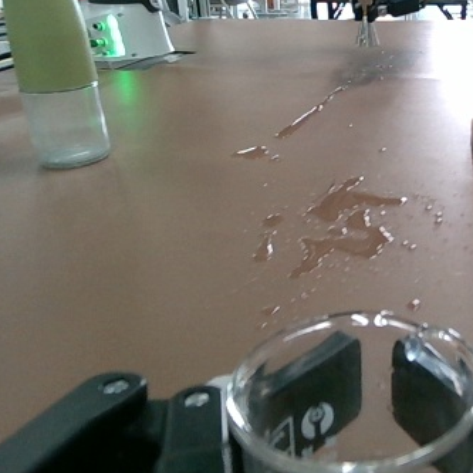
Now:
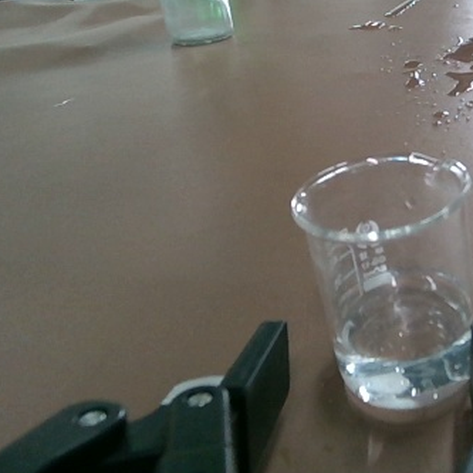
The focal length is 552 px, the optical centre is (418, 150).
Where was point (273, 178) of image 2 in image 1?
hidden
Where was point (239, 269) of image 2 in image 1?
out of view
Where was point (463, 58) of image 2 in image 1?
[325, 216]
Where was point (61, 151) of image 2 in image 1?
out of view
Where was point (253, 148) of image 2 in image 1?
[55, 358]
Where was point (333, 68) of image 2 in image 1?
[190, 222]
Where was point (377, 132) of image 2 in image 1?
[194, 338]
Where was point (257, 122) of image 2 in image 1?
[77, 312]
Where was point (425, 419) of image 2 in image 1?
out of view
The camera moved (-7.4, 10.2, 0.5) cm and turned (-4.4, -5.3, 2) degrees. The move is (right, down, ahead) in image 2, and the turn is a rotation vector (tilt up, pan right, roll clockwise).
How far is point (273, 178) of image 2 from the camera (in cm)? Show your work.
Match in image 1: hidden, so can't triangulate
Depth: about 29.2 cm
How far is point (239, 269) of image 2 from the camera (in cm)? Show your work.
Match in image 1: out of view, so can't triangulate
Depth: about 22.0 cm
